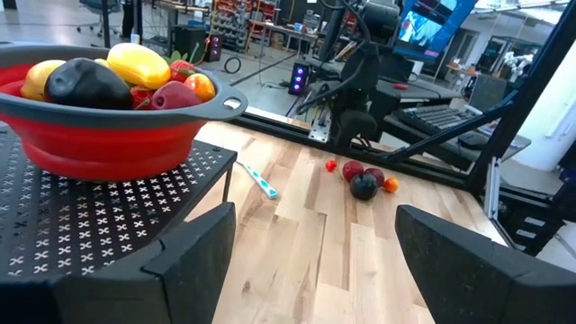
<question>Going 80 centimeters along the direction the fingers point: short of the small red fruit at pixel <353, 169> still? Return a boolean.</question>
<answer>false</answer>
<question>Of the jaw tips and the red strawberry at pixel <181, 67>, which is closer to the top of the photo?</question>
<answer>the red strawberry at pixel <181, 67></answer>
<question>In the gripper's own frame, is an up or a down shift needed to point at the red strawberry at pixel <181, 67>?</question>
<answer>up</answer>
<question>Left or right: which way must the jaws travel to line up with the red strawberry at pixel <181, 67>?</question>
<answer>left</answer>
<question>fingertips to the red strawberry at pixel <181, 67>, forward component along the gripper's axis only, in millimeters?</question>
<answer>approximately 204 millimeters</answer>
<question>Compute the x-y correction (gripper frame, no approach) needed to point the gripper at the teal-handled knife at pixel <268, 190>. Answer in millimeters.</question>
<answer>left: 44 millimeters / down: 128 millimeters</answer>
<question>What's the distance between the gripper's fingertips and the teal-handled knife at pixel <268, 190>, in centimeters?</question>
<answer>approximately 32.7 centimeters</answer>
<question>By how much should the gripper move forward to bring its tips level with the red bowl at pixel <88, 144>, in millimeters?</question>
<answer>approximately 90 millimeters</answer>
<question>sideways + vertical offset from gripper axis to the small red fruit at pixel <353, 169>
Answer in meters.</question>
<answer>right: 0.099 meters / down: 0.129 meters</answer>
